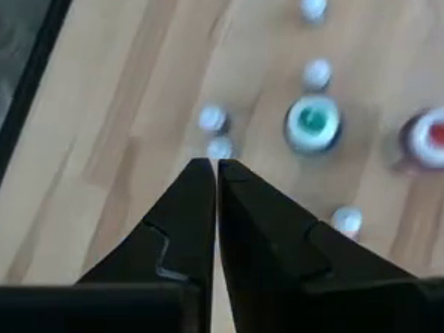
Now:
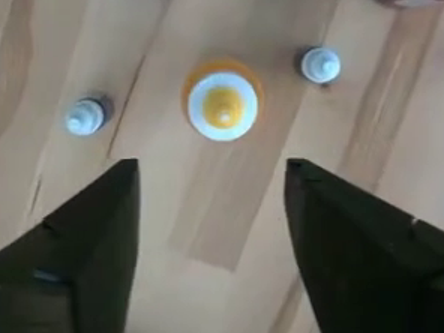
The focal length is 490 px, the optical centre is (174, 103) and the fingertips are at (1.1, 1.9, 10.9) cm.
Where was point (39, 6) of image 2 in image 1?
[137, 172]
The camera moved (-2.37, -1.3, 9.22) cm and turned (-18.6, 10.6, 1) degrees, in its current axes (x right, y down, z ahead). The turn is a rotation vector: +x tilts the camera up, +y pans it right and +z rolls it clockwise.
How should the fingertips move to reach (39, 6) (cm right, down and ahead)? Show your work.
Same point in image 1: (137, 172)
Lens distortion: small
Without the rotation = (137, 172) rotated by (18.6, -10.6, -1) degrees = (42, 12)
Shift in y = 12 - 6 = 6 px, too small to triangulate
Estimated depth ≈ 28.1 cm
Right of the camera = (x - centre x) * depth / focal length = (39 - 174) * 28.1 / 490 = -7.7 cm
Down from the camera = (y - centre y) * depth / focal length = (6 - 103) * 28.1 / 490 = -5.6 cm
Offset = (right, down, depth) - fingertips = (-7.7, -5.6, 28.1) - (1.1, 1.9, 10.9) = (-8.8, -7.5, 17.2) cm
Between the fingers? no
